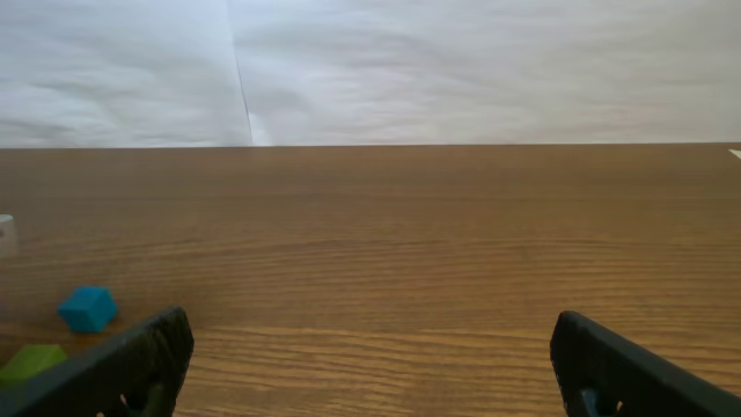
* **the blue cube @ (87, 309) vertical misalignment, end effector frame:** down 14 centimetres
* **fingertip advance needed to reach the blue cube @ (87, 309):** 16 centimetres
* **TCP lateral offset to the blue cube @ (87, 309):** left 23 centimetres
